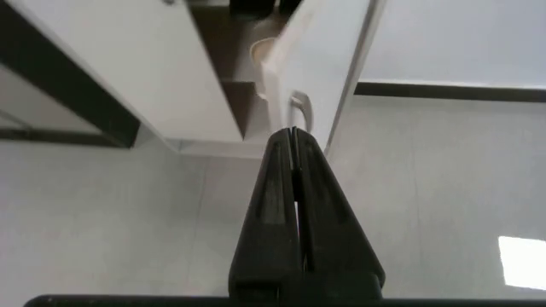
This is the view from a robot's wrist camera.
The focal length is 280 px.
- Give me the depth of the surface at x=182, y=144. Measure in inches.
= 40.2
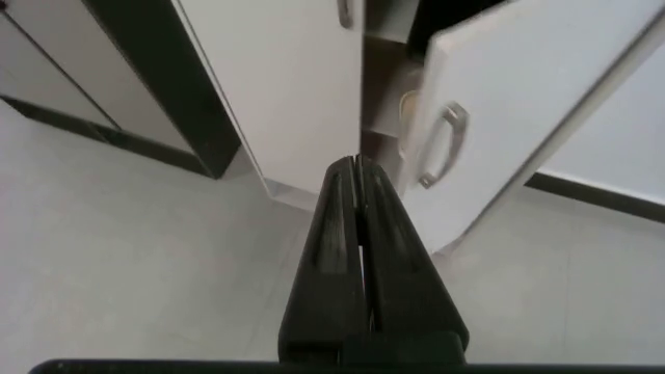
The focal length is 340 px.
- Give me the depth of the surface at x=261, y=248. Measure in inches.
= 38.3
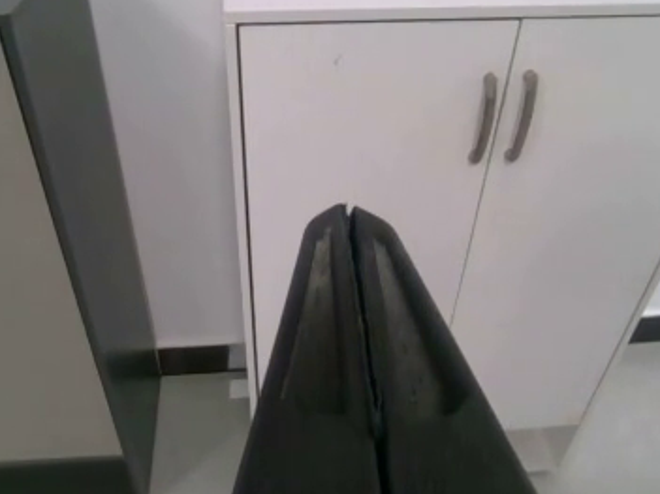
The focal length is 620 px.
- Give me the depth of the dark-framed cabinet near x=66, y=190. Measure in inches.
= 24.4
